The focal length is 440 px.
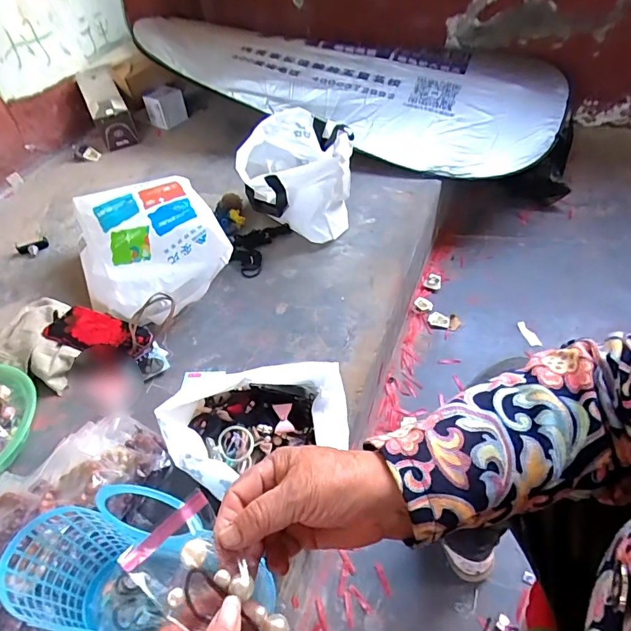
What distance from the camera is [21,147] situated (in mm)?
1365

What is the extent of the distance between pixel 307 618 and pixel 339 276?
638mm

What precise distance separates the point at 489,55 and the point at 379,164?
2.190ft

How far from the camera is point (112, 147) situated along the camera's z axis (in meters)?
1.489

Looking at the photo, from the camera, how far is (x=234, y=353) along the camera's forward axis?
83.8 centimetres

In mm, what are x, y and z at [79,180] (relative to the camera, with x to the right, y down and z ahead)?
(-770, -441, 1428)

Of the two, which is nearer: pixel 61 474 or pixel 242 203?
pixel 61 474

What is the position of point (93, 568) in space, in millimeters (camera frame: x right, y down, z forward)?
(-283, 323, 559)

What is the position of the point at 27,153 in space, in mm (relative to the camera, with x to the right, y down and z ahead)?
(-909, -512, 1380)

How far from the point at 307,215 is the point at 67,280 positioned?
1.867ft

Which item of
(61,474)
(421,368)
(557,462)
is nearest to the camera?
(557,462)

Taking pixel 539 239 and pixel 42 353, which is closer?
pixel 42 353

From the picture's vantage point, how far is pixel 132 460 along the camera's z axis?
646mm

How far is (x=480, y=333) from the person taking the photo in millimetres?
1069

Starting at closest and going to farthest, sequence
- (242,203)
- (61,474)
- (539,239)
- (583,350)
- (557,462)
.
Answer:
(557,462) < (583,350) < (61,474) < (242,203) < (539,239)

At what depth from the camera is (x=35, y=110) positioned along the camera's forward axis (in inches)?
54.98

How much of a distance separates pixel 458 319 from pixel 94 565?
892 millimetres

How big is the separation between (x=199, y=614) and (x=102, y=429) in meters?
0.548

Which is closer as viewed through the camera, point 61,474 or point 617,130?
point 61,474

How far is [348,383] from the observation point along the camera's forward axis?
30.21 inches

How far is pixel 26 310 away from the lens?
88.8 cm

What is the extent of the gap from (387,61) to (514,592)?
1623 mm

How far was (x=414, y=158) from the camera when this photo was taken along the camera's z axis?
1.254 m
